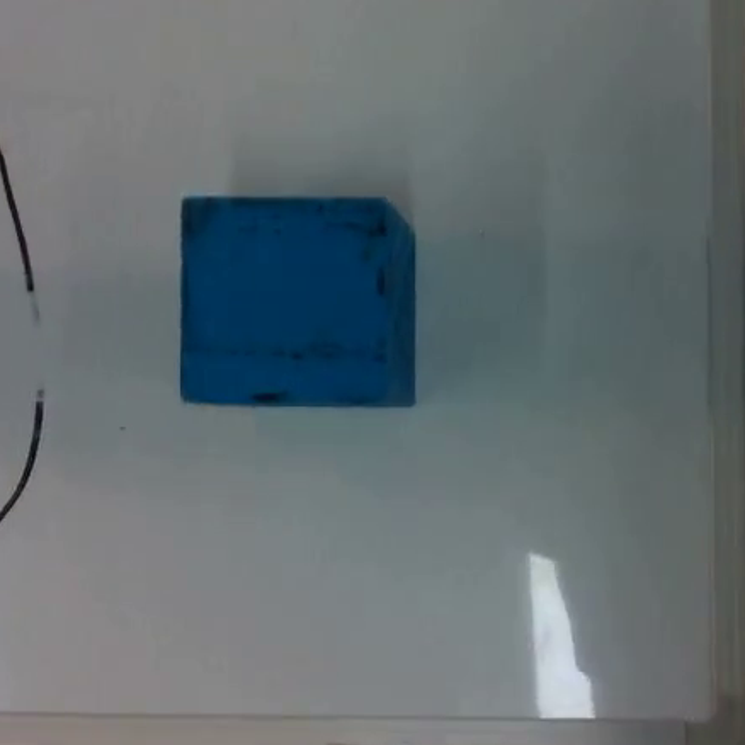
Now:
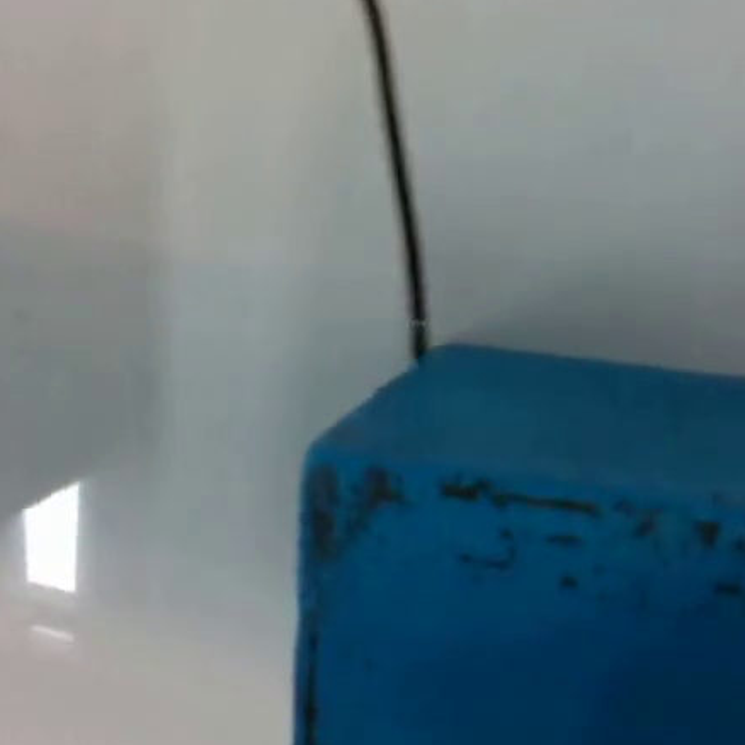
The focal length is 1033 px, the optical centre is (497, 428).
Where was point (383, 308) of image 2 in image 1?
[14, 262]
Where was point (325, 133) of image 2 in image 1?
out of view
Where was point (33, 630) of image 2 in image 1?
out of view
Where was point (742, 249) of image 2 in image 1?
[162, 207]
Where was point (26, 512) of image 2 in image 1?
out of view
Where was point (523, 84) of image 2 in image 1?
[60, 156]
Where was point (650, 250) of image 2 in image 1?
[125, 214]
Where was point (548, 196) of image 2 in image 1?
[78, 199]
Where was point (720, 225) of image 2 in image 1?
[151, 199]
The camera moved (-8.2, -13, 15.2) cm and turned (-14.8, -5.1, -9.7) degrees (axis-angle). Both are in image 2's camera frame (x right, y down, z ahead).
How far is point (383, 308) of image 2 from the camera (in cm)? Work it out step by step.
In image 1: (14, 262)
Lens distortion: small
Corrected for the turn = (14, 262) rotated by (14.8, 5.1, 9.7) degrees = (144, -96)
Shift in y = -96 - 308 = -404 px
Pixels from centre = -96 - 428 = -524 px
Depth = (focal length * move down - pixels from centre * move ahead) / shift = (1033 * (-13) - (-524) * 15.2) / (-404) = (-13429 - (-7964.8)) / (-404) = -5464.2 / (-404) = 13.5 cm
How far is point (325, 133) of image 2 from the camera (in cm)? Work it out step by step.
In image 1: out of view, so can't triangulate
Estimated depth ~ 13.2 cm
